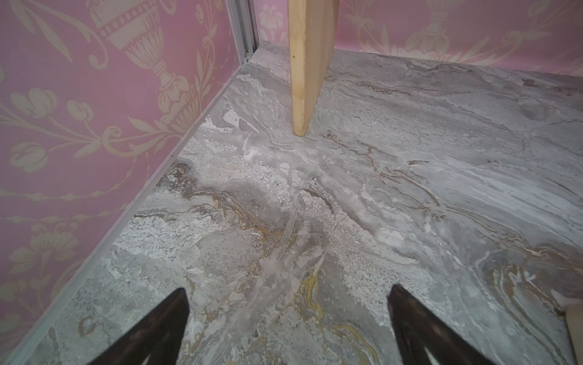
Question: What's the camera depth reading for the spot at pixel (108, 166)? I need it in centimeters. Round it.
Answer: ~23cm

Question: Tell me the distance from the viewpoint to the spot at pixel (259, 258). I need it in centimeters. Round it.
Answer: ~18cm

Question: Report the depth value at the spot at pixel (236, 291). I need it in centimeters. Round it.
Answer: ~17cm

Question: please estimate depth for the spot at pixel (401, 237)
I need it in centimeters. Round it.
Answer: ~19cm

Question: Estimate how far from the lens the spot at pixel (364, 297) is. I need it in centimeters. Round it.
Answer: ~16cm

